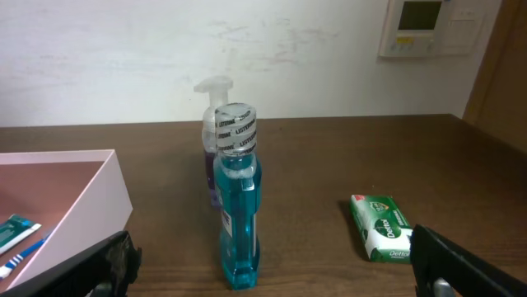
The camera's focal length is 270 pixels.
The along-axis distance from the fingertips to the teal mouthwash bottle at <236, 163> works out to 10.8 cm.
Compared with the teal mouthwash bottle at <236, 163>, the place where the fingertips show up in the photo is lower.
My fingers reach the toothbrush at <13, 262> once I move 26.0 cm to the left, 15.4 cm down and 12.9 cm forward.
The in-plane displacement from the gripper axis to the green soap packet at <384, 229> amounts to 13.4 cm to the right and 13.0 cm down.
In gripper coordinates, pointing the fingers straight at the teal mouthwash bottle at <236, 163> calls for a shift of 1.9 cm to the left and 2.5 cm down.
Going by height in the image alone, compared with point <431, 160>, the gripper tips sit lower.
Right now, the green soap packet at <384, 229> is 24.2 cm from the gripper tips.
